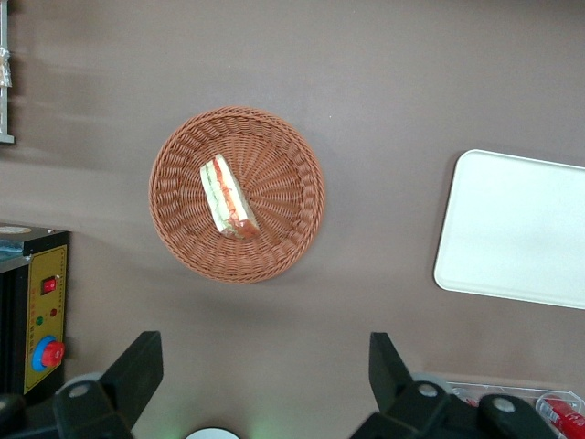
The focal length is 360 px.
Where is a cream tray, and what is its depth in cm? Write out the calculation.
Position in the image: (517, 230)
Edges: (507, 298), (527, 158)
Size in pixels = sqrt((527 - 507)**2 + (298 - 158)**2) = 141 px
Real size ~ 26.7 cm
Depth = focal length * real size / size in pixels = 360 * 26.7 / 141 = 68.2 cm
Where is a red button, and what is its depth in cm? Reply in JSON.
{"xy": [49, 285], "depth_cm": 59.8}
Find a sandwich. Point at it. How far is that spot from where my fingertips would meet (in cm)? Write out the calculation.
Where the fingertips would meet: at (268, 337), depth ~ 16.3 cm
Sandwich: at (229, 196), depth ~ 54.7 cm
Ahead = object depth - fingertip depth = 54.7 - 16.3 = 38.4 cm
Right of the fingertips ~ -8.8 cm
Down from the fingertips ~ -9.6 cm
Total distance = sqrt(ahead**2 + right**2 + down**2) = sqrt(38.4**2 + (-8.8)**2 + (-9.6)**2) = 40.5 cm
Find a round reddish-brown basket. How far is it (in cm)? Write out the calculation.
Position in the image: (282, 248)
Edges: (174, 132), (299, 257)
Size in pixels = sqrt((299 - 174)**2 + (257 - 132)**2) = 177 px
Real size ~ 29.1 cm
Depth = focal length * real size / size in pixels = 360 * 29.1 / 177 = 59.2 cm
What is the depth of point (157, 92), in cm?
62.2
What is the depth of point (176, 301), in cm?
67.0
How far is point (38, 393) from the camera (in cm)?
61.4
